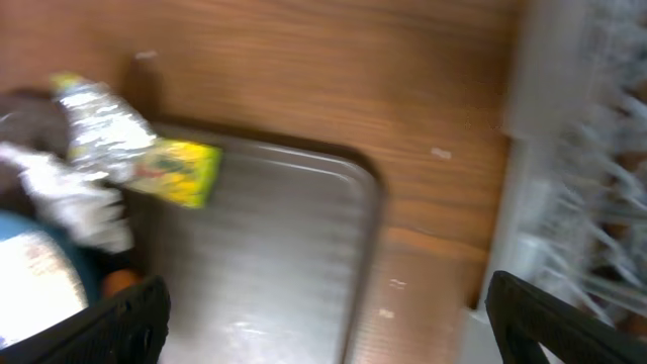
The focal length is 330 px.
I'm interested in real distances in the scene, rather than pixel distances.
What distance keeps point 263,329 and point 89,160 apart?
21.8cm

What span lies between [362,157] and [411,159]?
0.044 m

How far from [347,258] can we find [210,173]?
14.6cm

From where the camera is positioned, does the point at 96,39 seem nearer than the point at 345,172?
No

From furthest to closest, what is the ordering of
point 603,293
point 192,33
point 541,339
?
1. point 192,33
2. point 603,293
3. point 541,339

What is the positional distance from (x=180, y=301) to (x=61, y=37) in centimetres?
28.3

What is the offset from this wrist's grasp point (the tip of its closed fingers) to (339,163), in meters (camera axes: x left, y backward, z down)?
(-0.016, -0.192, -0.050)

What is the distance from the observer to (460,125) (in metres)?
0.287

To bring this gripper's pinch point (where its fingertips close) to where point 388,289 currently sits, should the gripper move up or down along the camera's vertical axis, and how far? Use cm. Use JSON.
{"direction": "down", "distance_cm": 6.2}

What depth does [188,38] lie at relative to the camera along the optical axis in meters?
0.309

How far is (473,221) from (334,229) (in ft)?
0.401

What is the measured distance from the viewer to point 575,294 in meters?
0.260

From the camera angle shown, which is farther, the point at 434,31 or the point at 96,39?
the point at 96,39

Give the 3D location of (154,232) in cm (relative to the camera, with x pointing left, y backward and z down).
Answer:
(15.7, -30.8, 4.9)

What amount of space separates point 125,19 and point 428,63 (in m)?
0.290

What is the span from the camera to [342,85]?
29.7 centimetres

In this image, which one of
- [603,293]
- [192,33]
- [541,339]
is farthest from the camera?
[192,33]

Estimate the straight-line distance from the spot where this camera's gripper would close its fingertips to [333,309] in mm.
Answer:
215

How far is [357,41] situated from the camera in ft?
0.970

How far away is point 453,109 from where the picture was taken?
0.945ft

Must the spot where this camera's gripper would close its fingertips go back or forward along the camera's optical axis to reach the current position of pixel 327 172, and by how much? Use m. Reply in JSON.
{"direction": "forward", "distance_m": 0.198}

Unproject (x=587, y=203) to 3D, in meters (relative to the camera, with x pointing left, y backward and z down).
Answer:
(-0.215, -0.261, 0.019)

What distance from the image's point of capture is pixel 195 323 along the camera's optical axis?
0.304 metres

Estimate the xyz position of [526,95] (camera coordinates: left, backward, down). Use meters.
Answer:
(-0.168, -0.265, -0.069)

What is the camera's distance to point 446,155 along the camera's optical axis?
28.8 centimetres

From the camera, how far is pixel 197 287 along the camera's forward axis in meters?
0.304

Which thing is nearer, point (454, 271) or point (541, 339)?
point (541, 339)
